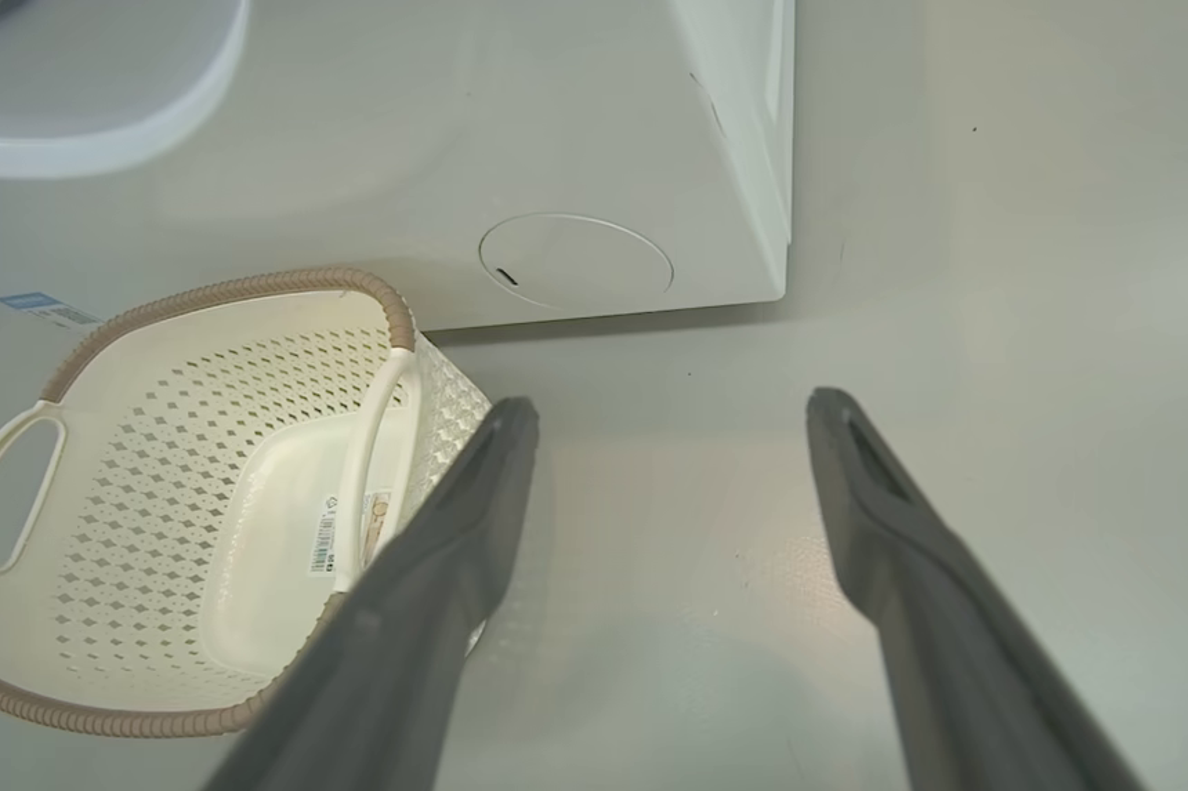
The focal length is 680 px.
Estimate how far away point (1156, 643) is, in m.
0.281
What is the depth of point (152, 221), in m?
0.366
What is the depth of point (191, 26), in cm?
26.2
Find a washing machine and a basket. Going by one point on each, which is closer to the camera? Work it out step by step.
Washing machine: at (198, 55), depth ≈ 27.6 cm
Basket: at (253, 387), depth ≈ 46.5 cm
Depths: 27.6 < 46.5
Closer: washing machine
